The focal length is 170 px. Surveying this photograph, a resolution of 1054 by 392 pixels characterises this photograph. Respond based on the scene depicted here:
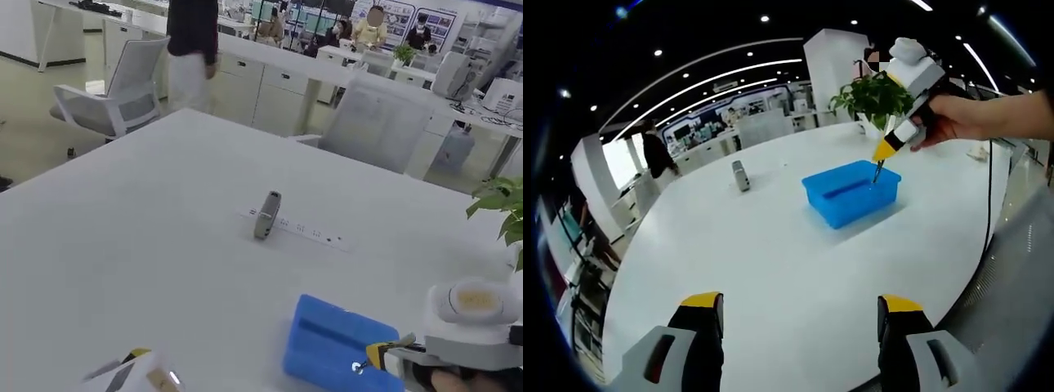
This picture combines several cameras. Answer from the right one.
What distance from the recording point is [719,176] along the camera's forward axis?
2.191 ft

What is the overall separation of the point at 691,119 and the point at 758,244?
18.984 feet

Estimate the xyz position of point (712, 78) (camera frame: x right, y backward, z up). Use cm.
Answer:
(-230.3, -299.0, 340.6)

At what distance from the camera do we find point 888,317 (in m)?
0.07

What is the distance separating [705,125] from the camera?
425.7 cm

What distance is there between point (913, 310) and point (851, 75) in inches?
139.11

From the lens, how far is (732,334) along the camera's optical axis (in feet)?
0.55

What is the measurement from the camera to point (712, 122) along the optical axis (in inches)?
168.80

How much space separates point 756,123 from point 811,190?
62.39 inches

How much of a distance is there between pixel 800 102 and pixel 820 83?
1.994 feet

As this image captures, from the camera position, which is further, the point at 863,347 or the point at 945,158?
the point at 945,158

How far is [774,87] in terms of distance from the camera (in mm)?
4342

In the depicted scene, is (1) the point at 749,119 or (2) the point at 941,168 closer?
(2) the point at 941,168

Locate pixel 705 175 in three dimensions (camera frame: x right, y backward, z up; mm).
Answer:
(-474, -750, 180)

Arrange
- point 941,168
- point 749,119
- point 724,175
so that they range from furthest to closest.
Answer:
point 749,119
point 724,175
point 941,168

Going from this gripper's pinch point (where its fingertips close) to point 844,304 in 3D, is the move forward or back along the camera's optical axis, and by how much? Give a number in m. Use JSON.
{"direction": "forward", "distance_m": 0.067}

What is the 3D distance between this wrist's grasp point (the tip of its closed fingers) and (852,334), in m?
0.10

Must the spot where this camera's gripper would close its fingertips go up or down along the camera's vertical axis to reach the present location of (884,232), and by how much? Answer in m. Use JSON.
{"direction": "up", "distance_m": 0.024}

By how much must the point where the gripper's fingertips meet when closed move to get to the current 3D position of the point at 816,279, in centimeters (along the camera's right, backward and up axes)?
(1.5, -10.6, -3.4)

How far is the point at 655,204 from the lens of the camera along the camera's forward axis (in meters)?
0.63

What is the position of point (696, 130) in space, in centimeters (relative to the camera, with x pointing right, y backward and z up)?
(-327.5, -420.5, 252.9)

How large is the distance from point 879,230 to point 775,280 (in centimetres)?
18.5

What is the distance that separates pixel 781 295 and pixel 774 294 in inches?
0.42

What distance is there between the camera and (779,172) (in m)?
0.55

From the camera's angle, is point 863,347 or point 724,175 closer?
point 863,347

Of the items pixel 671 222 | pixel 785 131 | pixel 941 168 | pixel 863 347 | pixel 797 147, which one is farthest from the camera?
pixel 785 131

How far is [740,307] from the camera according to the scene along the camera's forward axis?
20.2 cm
